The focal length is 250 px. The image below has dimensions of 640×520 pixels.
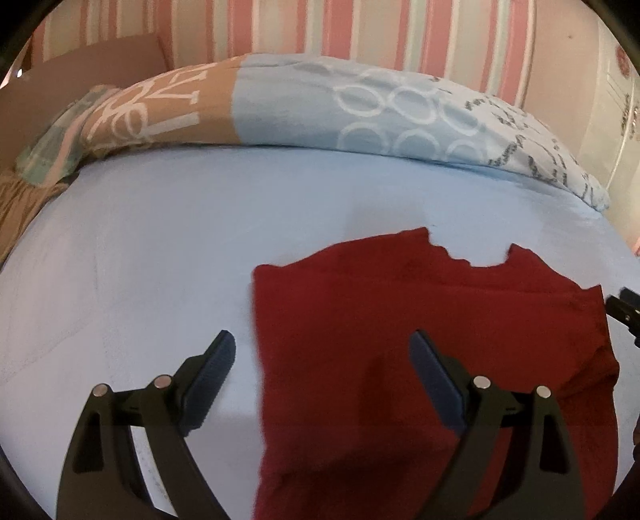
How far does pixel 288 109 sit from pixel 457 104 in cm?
38.8

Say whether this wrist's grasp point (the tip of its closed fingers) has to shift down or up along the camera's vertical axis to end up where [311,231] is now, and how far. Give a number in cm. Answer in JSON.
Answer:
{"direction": "up", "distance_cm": 6.9}

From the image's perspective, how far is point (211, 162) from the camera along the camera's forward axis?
385 mm

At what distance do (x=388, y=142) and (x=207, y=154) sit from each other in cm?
34.1

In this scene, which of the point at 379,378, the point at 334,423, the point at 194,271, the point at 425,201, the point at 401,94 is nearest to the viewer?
the point at 334,423

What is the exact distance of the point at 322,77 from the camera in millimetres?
370

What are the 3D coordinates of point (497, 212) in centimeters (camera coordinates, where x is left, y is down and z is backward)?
(-28.5, -8.1, -31.8)

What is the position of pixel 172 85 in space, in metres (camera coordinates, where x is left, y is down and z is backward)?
(0.333, -0.398, -0.369)

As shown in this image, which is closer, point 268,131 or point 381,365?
point 381,365

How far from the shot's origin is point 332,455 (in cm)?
11.4

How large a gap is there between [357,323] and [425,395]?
75mm

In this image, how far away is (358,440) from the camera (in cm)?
12.1

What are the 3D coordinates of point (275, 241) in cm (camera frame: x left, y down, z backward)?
(4.7, -2.2, -25.1)

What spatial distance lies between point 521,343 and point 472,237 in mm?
154

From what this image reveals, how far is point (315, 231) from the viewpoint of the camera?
0.864 feet

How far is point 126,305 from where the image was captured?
0.185 m

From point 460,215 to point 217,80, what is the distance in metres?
0.512

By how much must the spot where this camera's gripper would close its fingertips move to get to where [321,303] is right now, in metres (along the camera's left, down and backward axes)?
(-0.001, -0.003, -0.061)

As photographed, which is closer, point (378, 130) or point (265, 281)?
point (265, 281)

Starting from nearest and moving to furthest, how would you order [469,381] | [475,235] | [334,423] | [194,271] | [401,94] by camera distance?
1. [469,381]
2. [334,423]
3. [194,271]
4. [475,235]
5. [401,94]

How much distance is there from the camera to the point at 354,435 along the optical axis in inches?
4.87

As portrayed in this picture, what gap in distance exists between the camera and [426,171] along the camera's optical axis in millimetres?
389

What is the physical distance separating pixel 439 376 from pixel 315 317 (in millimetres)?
115

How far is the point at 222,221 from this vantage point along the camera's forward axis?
27.2 cm

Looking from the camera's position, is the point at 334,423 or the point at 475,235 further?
the point at 475,235

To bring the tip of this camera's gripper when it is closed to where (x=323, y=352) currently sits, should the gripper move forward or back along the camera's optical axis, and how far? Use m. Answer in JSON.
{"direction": "forward", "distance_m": 0.034}

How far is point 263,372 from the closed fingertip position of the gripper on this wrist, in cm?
5.7
